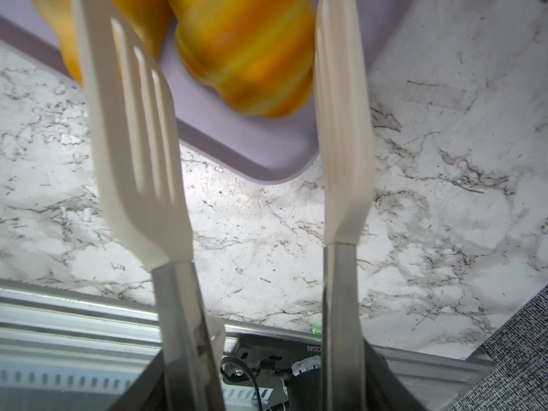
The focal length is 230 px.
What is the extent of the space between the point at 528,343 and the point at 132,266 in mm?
528

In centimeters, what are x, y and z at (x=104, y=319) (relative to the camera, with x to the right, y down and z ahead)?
(-15.5, 9.8, 21.1)

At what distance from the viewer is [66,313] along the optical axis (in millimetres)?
202

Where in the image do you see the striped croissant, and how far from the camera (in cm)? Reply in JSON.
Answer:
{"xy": [249, 53], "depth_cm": 9.1}

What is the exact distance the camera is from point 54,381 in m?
0.234

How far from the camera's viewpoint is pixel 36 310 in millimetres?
194

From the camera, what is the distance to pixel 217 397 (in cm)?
7.1

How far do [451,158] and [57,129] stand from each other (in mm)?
280

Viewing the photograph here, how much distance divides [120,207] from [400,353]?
0.369m

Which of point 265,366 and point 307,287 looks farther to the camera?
point 265,366

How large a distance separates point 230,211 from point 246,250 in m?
0.038

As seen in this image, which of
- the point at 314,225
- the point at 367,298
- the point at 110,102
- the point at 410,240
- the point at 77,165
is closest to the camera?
the point at 110,102

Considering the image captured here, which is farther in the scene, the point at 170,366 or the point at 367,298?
the point at 367,298

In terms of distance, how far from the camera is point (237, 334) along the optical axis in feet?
0.804

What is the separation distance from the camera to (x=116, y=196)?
6.0cm

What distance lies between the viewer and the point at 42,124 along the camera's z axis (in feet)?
0.438

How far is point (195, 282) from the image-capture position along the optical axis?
0.076 metres

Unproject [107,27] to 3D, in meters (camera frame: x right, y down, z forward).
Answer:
(-0.053, -0.053, 0.070)
